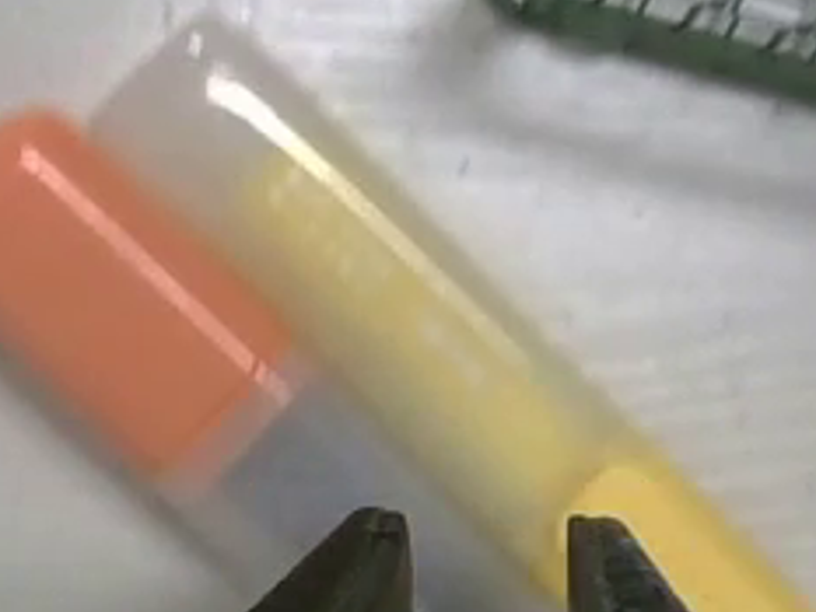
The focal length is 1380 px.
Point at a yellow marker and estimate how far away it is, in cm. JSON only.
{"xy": [516, 438], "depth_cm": 17.1}
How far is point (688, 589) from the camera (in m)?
0.175
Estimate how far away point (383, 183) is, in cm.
16.9
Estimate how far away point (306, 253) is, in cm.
16.2
